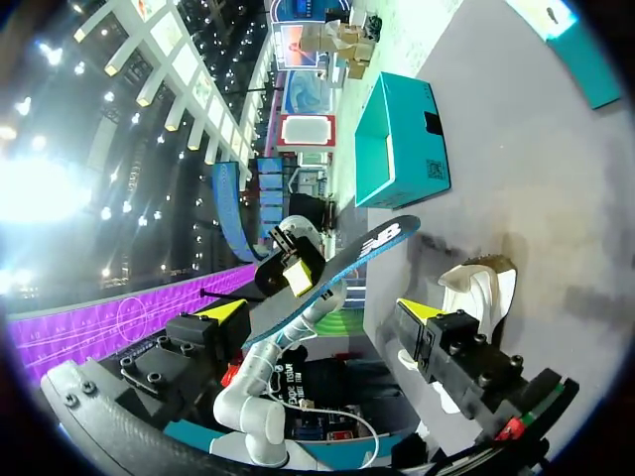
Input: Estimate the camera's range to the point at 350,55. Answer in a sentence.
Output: Relative to the camera, the point at 350,55 sits at a depth of 9.9 feet.
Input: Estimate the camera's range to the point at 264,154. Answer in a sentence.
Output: Relative to the camera, the point at 264,154 sits at a depth of 25.6 feet.
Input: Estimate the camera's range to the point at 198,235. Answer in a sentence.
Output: Relative to the camera, the point at 198,235 sits at a depth of 22.5 feet.
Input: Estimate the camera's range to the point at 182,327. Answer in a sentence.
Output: Relative to the camera, the point at 182,327 sits at a depth of 0.2 feet.
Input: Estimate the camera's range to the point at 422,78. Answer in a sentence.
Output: Relative to the camera, the point at 422,78 sits at a depth of 1.4 feet.
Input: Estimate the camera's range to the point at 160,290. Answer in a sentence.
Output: Relative to the camera, the point at 160,290 sits at a depth of 16.0 feet.
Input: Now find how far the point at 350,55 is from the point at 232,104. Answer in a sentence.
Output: The point at 232,104 and the point at 350,55 are 19.1 feet apart.
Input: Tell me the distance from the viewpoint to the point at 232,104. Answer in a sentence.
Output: The point at 232,104 is at a depth of 22.3 feet.
